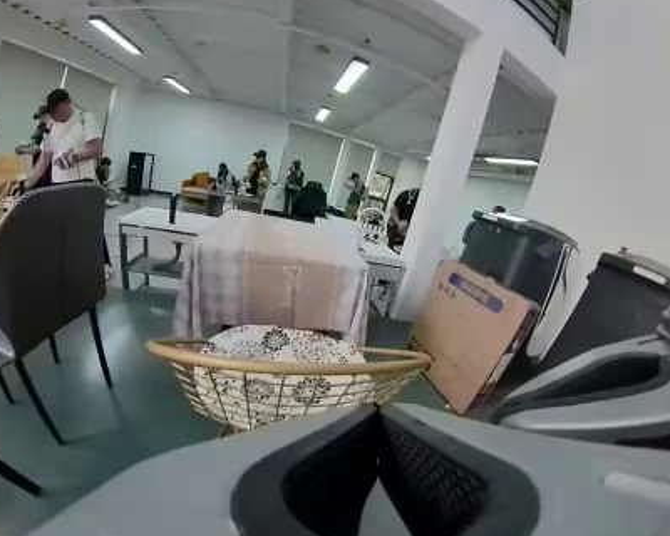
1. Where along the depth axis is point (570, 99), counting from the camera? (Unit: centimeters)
136.2 centimeters
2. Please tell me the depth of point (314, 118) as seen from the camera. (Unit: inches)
206.1 inches
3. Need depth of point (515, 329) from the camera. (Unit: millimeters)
934 millimeters
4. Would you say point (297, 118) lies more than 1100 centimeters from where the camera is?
no
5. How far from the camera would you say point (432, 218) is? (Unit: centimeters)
173.3 centimeters
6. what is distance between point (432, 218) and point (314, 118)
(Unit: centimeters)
474.1 centimeters
